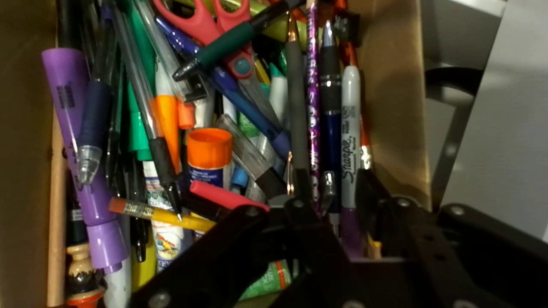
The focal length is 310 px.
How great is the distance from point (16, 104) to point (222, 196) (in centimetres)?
11.3

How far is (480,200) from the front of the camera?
0.19 meters

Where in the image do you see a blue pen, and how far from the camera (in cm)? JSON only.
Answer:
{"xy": [331, 124], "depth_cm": 19.0}

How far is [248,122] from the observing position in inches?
8.27

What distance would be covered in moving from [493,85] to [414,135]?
0.10 m

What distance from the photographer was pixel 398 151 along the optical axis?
0.17 m

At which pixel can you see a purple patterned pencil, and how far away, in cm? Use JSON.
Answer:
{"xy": [314, 93], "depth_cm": 18.9}

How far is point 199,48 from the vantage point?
0.18 m

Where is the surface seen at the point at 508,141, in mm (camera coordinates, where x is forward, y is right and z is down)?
(184, 136, -8)

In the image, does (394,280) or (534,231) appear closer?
(394,280)

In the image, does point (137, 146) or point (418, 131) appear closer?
point (418, 131)

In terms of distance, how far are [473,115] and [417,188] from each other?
0.11 m

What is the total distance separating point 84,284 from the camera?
176mm

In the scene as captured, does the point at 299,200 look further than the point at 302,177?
No

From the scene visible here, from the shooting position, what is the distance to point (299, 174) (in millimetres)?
158

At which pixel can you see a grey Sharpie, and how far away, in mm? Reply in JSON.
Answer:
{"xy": [351, 128], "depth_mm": 186}

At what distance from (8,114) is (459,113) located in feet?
1.31

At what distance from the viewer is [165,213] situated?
169mm

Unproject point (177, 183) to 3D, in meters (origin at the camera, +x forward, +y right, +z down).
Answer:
(0.171, -0.053, 0.015)

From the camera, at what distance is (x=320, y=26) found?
0.632 feet
